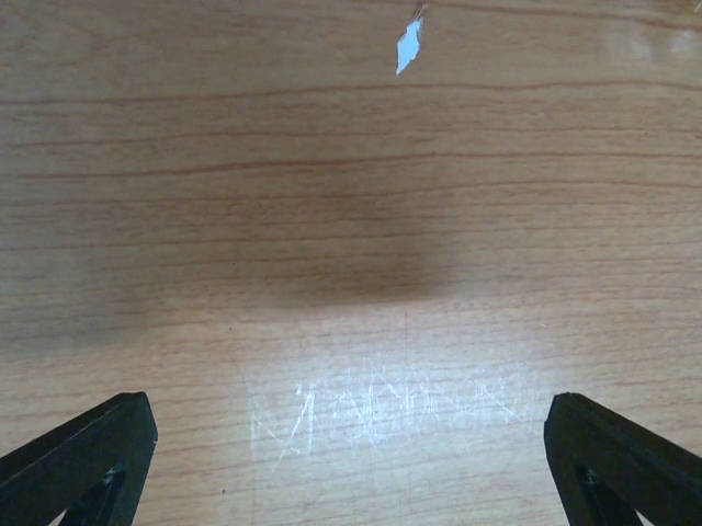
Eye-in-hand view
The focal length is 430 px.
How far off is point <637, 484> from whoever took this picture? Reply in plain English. I'd estimate 0.066m.
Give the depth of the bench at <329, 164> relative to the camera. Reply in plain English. Looks like 0.113m.
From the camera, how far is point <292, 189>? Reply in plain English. It's roughly 0.113m from the lens.
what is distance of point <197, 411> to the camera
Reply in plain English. Around 0.123m.
